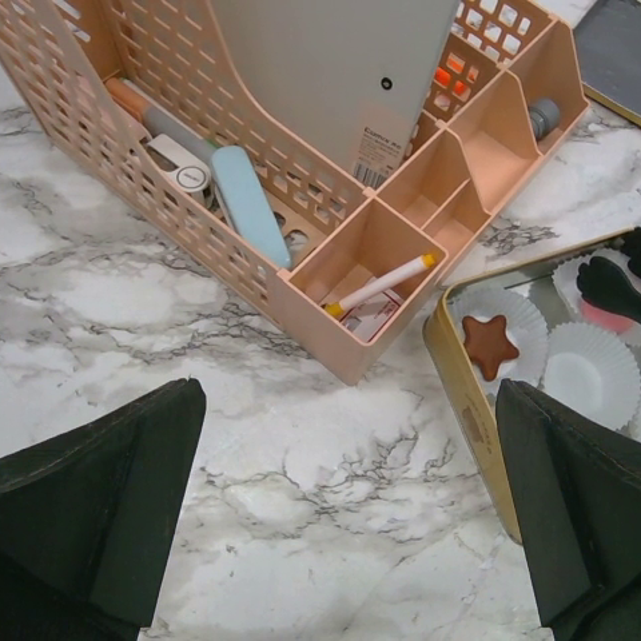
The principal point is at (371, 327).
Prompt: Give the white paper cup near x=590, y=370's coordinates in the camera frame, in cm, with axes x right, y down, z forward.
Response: 16.7, 3.3, 39.8

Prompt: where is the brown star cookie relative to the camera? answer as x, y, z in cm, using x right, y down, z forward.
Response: 8.6, 1.2, 38.5

